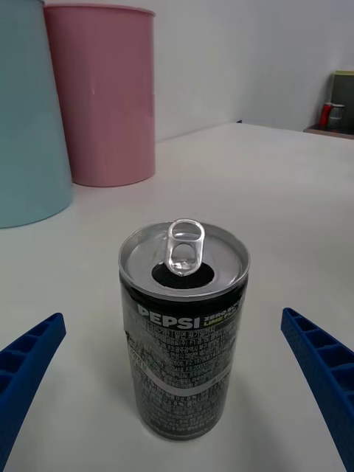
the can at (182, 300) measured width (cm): 4.8
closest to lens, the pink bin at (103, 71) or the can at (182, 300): can
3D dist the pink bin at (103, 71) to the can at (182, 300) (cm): 36.5
